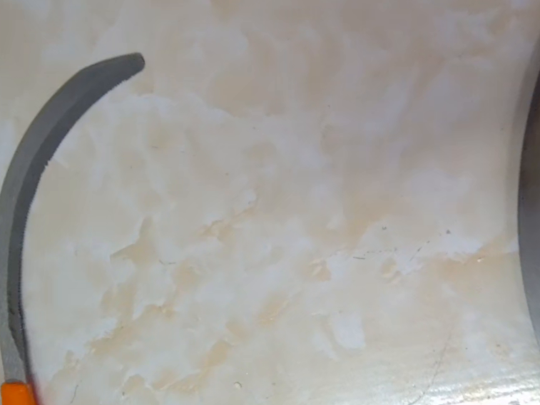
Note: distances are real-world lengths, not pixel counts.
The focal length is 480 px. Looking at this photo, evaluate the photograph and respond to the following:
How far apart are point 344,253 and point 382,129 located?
0.158 feet

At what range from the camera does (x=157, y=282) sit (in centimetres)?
23.3

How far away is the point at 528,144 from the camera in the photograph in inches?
6.15

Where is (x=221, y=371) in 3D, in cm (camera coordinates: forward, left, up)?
(22.3, 2.1, -7.3)

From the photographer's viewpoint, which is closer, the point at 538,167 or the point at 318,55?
the point at 538,167

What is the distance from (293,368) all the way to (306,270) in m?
0.042

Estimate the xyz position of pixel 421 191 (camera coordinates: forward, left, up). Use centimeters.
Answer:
(17.7, -5.8, 0.4)

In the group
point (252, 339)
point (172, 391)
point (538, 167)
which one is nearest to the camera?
point (538, 167)

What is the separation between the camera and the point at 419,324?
0.595ft

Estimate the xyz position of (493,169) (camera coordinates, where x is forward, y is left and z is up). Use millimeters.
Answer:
(165, -82, 12)

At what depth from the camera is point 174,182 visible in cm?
22.3

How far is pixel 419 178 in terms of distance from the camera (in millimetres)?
177

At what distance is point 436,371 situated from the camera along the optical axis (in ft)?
0.589

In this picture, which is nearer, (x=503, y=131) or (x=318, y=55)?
(x=503, y=131)

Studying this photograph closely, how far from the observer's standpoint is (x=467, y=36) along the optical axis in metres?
0.166

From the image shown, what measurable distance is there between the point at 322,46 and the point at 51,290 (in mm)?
173

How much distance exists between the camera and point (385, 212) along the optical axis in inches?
7.24

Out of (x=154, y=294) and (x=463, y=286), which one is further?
(x=154, y=294)

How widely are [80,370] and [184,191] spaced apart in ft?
0.352

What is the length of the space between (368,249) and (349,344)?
0.129ft

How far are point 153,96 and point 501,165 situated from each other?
0.479 ft

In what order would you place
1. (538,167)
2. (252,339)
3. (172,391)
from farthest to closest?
(172,391), (252,339), (538,167)

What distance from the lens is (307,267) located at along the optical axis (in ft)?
0.657
